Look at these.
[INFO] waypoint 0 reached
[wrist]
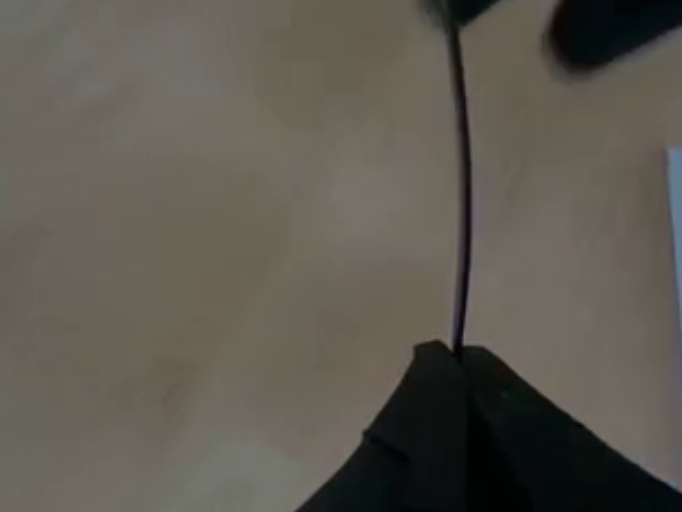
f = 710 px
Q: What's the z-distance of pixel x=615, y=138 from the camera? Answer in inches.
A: Looking through the camera, pixel x=615, y=138 is about 6.7 inches away.
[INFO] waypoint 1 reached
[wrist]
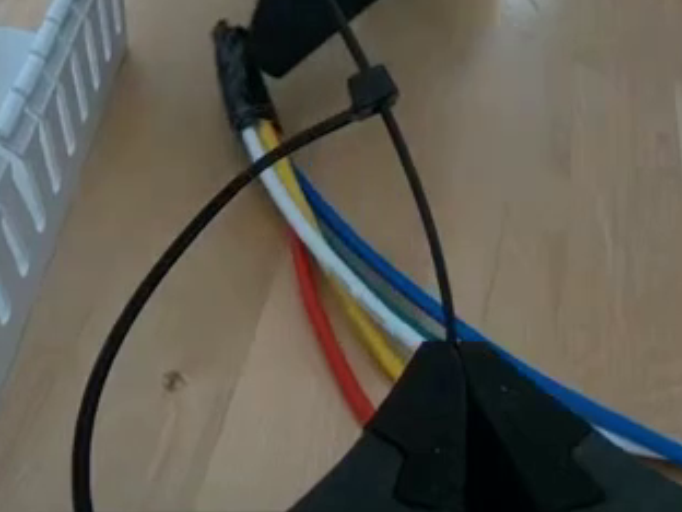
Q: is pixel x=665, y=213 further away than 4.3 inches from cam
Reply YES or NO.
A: YES
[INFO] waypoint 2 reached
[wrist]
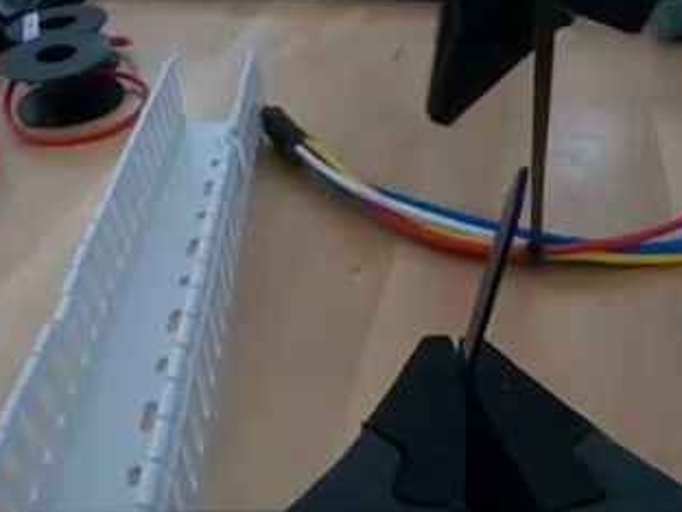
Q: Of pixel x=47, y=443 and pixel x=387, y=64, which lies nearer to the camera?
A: In the comparison between pixel x=47, y=443 and pixel x=387, y=64, the closer to the camera is pixel x=47, y=443.
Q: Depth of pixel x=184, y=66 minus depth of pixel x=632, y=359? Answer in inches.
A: Seen from the camera, pixel x=184, y=66 lies further off than pixel x=632, y=359 by about 9.6 inches.
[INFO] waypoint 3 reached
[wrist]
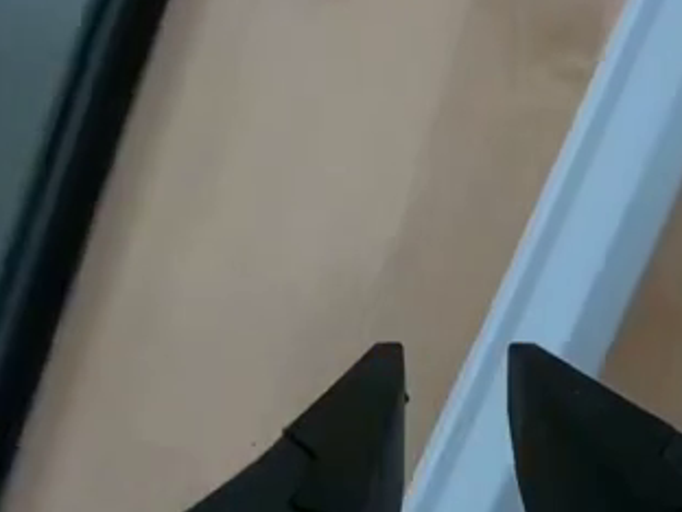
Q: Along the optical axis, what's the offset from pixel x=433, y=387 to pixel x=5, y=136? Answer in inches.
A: Pixel x=5, y=136 is farther from the camera than pixel x=433, y=387 by 53.6 inches.
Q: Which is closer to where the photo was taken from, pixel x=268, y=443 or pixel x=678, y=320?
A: Of pixel x=268, y=443 and pixel x=678, y=320, the lower depth value goes to pixel x=678, y=320.
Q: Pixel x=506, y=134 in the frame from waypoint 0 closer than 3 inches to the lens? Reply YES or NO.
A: NO
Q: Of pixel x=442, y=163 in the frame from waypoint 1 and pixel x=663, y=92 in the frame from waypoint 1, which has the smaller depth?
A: Out of pixel x=442, y=163 in the frame from waypoint 1 and pixel x=663, y=92 in the frame from waypoint 1, closest to the camera is pixel x=442, y=163 in the frame from waypoint 1.
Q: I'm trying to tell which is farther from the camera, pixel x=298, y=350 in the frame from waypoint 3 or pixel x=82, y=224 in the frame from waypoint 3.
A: Between pixel x=298, y=350 in the frame from waypoint 3 and pixel x=82, y=224 in the frame from waypoint 3, the more distant from the lens is pixel x=82, y=224 in the frame from waypoint 3.
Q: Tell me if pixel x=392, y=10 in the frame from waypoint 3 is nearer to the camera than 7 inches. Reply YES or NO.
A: NO
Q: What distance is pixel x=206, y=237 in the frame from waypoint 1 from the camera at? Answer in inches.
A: Pixel x=206, y=237 in the frame from waypoint 1 sits 8.3 inches from the camera.
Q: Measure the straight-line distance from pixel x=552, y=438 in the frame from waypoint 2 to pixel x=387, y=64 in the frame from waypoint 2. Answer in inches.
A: From pixel x=552, y=438 in the frame from waypoint 2 to pixel x=387, y=64 in the frame from waypoint 2 it is 17.6 inches.
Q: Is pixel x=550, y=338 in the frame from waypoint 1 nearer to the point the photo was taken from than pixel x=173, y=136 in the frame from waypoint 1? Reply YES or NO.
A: YES
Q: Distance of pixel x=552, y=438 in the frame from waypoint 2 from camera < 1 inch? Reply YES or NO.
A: NO
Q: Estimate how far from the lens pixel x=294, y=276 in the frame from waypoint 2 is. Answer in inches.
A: The camera sees pixel x=294, y=276 in the frame from waypoint 2 at a depth of 12.6 inches.
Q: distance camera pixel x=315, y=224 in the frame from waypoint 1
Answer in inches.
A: Looking through the camera, pixel x=315, y=224 in the frame from waypoint 1 is about 8.3 inches away.
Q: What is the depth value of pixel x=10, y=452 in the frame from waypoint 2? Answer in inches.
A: The scene depth at pixel x=10, y=452 in the frame from waypoint 2 is 8.7 inches.
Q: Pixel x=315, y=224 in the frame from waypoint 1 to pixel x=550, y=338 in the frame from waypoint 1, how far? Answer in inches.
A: The Euclidean distance from pixel x=315, y=224 in the frame from waypoint 1 to pixel x=550, y=338 in the frame from waypoint 1 measures 3.0 inches.
